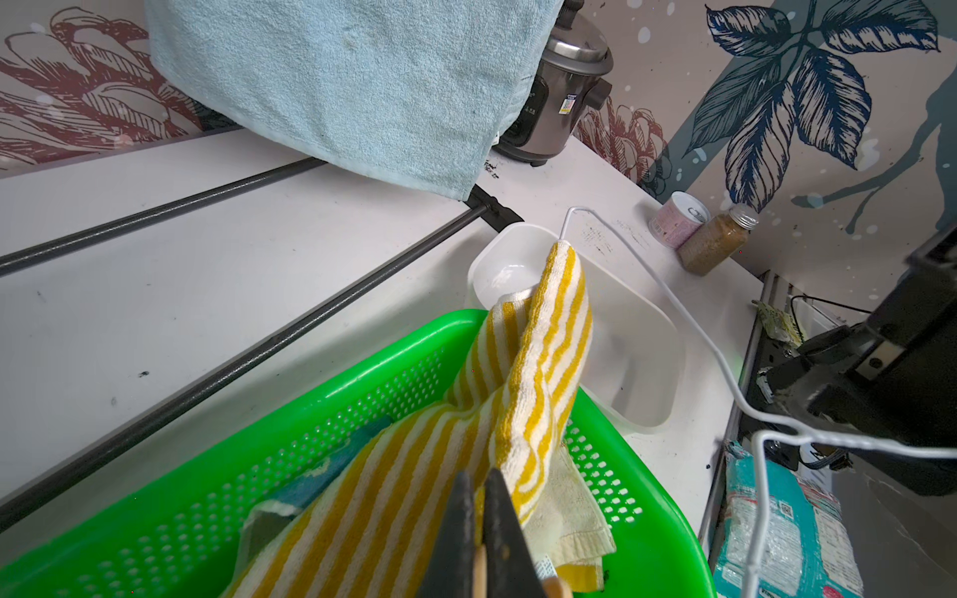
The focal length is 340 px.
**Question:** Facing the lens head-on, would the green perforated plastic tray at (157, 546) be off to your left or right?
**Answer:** right

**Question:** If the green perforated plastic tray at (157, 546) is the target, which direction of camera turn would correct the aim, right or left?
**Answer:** left

